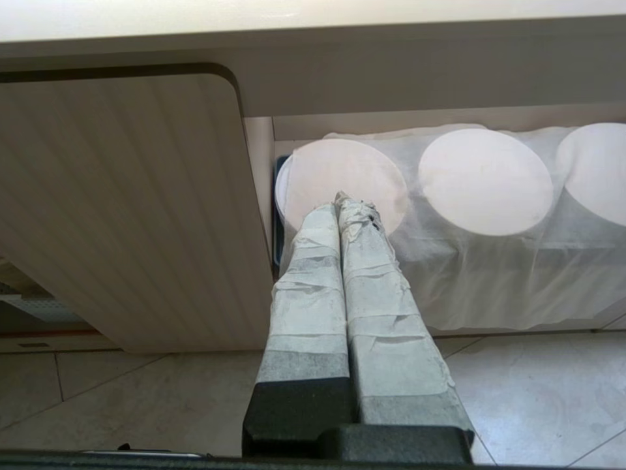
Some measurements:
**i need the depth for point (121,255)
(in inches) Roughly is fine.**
25 in

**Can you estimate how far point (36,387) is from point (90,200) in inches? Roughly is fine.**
32 in

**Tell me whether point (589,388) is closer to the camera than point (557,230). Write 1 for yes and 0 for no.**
0

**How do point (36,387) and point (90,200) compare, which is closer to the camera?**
point (90,200)

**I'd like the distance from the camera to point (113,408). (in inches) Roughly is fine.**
40 in

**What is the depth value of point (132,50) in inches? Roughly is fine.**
14 in

